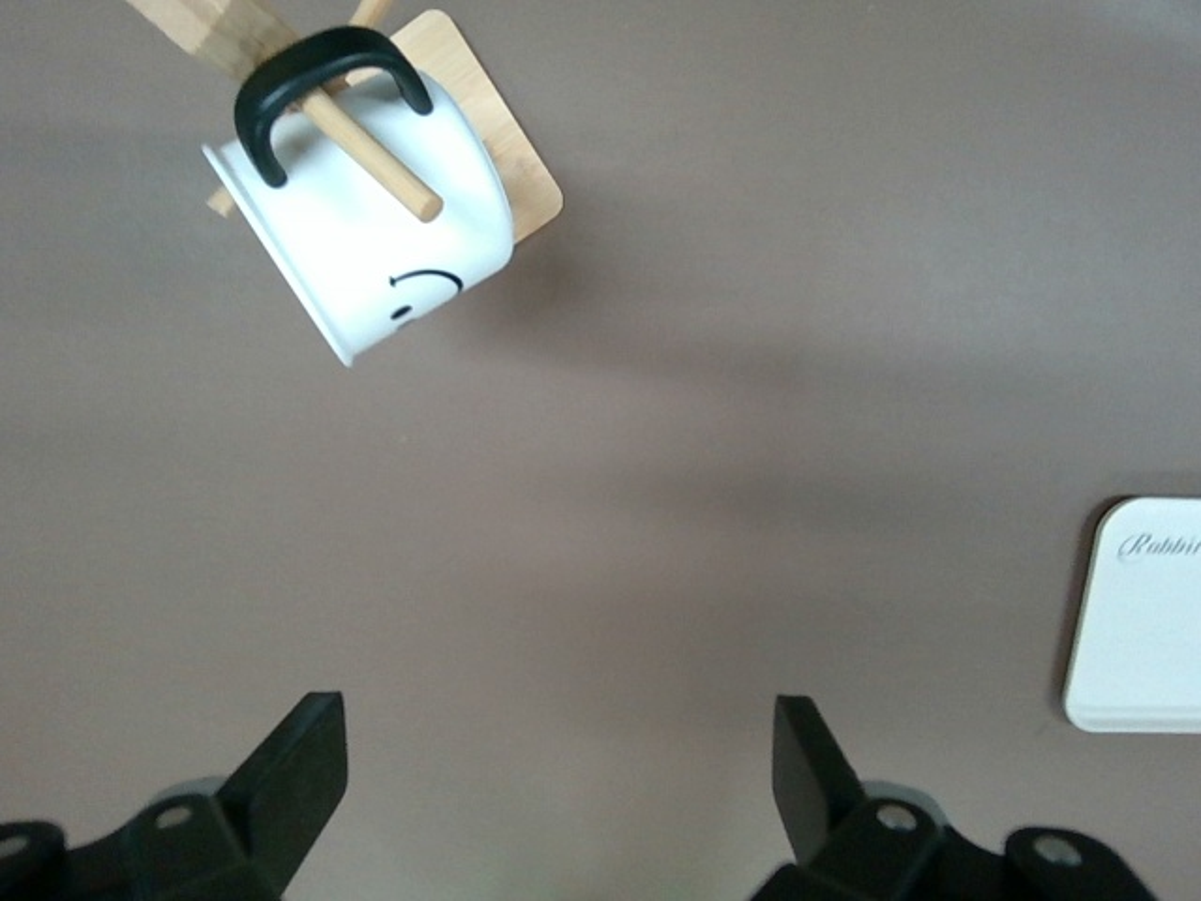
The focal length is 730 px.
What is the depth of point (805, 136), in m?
0.542
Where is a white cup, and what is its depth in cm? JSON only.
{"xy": [368, 267], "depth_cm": 26.9}
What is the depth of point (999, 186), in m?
0.557
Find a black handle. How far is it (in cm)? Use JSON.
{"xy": [319, 57], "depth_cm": 22.4}
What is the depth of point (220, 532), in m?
0.587
